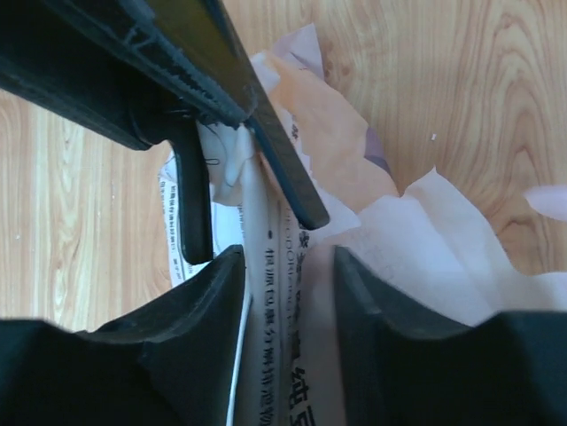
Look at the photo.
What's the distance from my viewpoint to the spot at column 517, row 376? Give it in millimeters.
32mm

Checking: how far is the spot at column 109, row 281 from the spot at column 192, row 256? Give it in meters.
0.176m

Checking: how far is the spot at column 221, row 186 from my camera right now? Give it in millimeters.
112mm

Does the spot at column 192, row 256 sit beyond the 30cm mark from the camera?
No

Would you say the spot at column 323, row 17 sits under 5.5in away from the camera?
No

